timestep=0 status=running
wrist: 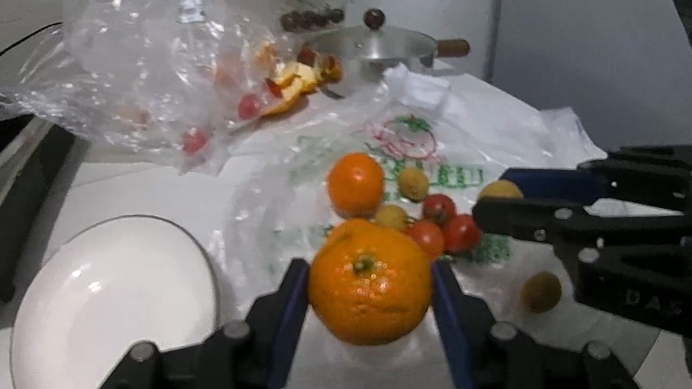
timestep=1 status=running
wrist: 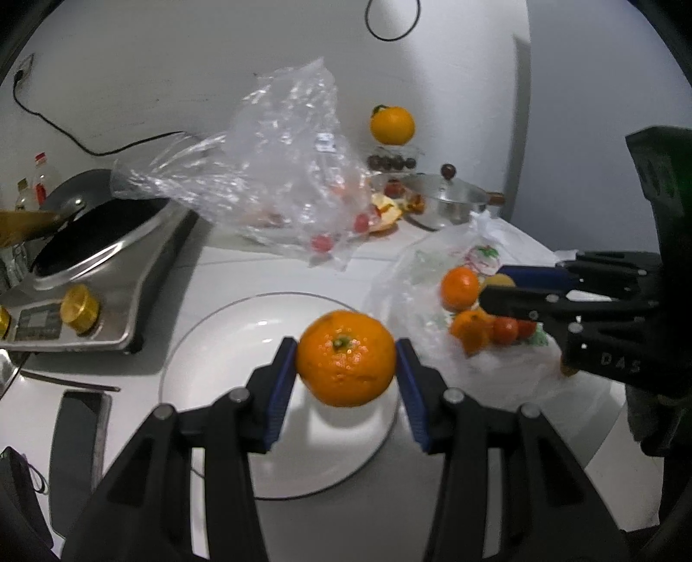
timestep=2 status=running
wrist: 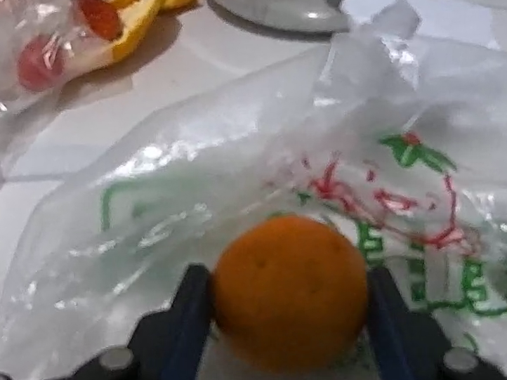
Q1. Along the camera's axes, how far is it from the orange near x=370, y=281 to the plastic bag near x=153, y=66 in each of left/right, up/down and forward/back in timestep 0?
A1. left by 0.212m, up by 0.148m, forward by 0.159m

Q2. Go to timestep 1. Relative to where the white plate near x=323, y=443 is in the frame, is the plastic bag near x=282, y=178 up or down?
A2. up

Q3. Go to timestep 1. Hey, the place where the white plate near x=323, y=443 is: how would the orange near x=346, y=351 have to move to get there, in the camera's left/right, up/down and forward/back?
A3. left by 0.015m, down by 0.082m, forward by 0.052m

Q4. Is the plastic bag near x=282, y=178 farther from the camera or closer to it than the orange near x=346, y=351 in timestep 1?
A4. farther

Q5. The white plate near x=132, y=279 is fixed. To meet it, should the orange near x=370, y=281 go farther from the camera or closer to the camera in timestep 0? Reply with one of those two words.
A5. farther

